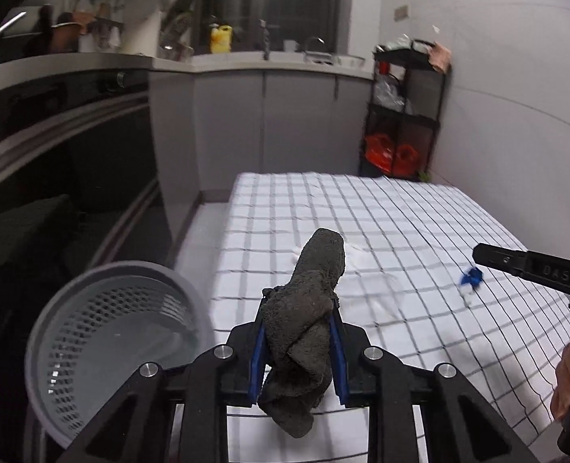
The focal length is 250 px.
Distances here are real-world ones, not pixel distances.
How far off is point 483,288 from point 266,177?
533 millimetres

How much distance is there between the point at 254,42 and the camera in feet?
4.589

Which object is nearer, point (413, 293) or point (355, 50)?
point (413, 293)

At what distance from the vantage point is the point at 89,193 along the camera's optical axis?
0.393 m

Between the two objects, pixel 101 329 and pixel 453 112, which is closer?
pixel 101 329

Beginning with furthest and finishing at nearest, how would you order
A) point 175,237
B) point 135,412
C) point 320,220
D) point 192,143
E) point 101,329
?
point 192,143
point 175,237
point 320,220
point 101,329
point 135,412

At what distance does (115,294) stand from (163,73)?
765mm

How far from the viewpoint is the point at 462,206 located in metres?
0.554

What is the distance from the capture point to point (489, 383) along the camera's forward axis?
16.8cm

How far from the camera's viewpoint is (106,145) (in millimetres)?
437

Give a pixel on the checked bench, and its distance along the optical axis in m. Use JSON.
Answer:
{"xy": [378, 232], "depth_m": 0.422}

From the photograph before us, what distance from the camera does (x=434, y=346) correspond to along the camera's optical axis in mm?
226

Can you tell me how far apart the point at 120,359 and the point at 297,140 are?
120.1 cm

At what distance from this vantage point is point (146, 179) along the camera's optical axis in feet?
2.219

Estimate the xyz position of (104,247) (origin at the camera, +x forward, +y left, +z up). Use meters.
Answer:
(0.450, 0.411, -0.029)

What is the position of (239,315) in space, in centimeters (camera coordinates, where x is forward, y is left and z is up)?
(26.6, 5.2, -9.4)

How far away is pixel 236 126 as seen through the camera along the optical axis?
1.162m

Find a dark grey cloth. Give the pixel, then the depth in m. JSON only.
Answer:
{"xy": [304, 332], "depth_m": 0.090}

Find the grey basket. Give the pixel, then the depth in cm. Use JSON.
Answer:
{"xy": [112, 336], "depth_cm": 30.3}

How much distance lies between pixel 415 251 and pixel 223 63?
3.770 feet
